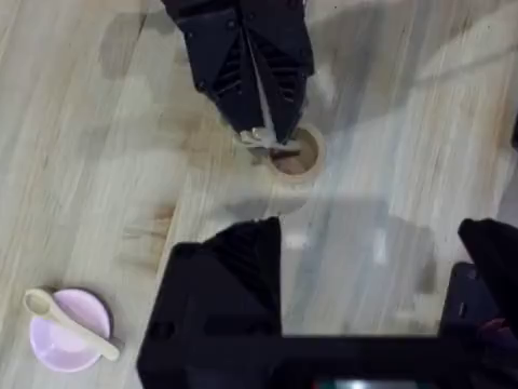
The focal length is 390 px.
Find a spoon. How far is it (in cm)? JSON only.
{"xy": [41, 306], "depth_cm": 37.9}
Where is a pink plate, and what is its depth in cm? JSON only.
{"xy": [65, 354], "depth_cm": 38.4}
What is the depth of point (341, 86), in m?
0.411
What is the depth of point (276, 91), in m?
0.282
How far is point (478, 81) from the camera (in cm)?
40.9
